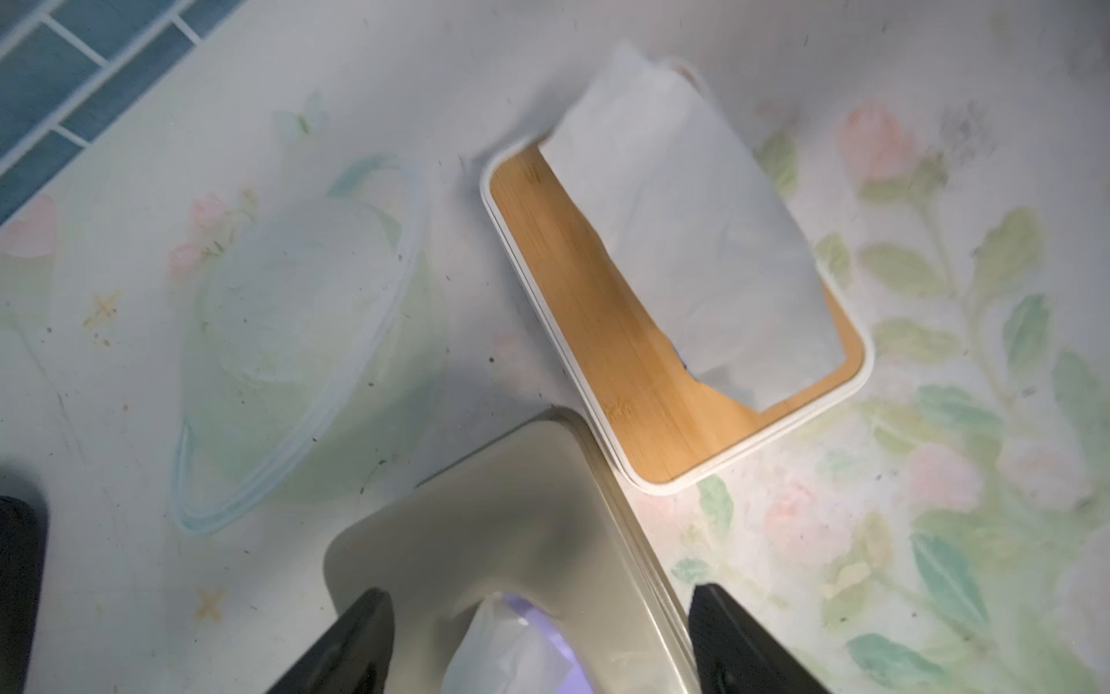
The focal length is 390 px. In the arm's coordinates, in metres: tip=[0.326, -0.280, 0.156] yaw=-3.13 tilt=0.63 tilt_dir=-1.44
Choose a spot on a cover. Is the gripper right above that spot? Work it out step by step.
Cover: at (480, 510)
Where the gripper would land: (552, 546)
Offset right in the picture ≈ -0.026 m
Offset up in the picture ≈ 0.011 m
Picture right, in the arm's axes = (cos(yaw), sin(yaw)) = (cos(-3.13), sin(-3.13)) = (-1.000, -0.012)
Picture up, in the arm's axes = (-sin(yaw), cos(yaw)) = (0.012, -1.000)
Move = offset right * picture right + offset up * picture up = -0.026 * (-1.000, -0.012) + 0.011 * (0.012, -1.000) = (0.026, -0.011) m
Target = tip + move = (0.326, -0.280) + (0.026, -0.011) = (0.352, -0.291) m
Length of the move = sqrt(0.026^2 + (-0.011)^2) = 0.028 m
Lined up (within 0.02 m)? 0.028 >= 0.02, so no
